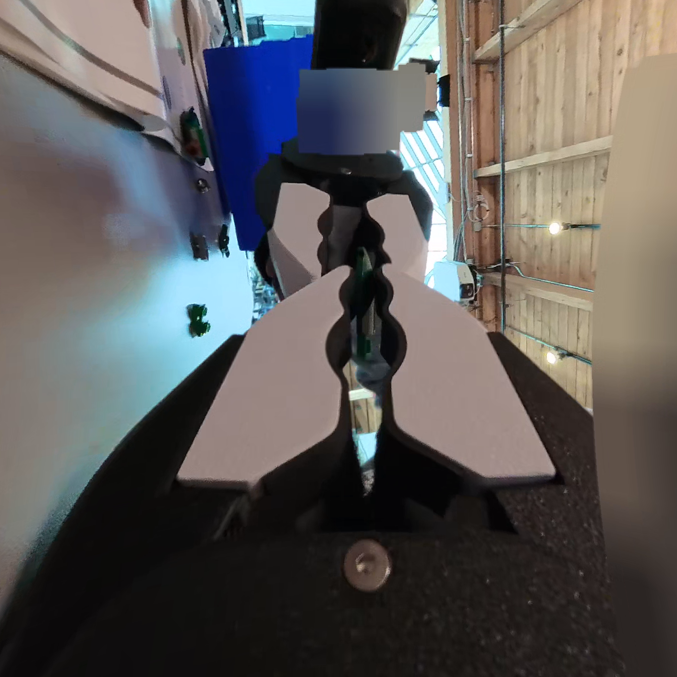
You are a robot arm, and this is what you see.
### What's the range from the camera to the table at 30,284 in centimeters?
7.1

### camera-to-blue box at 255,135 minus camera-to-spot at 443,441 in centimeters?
29.0

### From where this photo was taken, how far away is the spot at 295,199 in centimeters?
19.3

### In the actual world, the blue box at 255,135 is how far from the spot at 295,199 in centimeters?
21.8

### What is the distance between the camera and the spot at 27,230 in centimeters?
7.1

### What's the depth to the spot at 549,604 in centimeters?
4.8

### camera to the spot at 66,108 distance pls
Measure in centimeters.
8.8

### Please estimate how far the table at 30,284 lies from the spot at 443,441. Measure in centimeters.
7.7

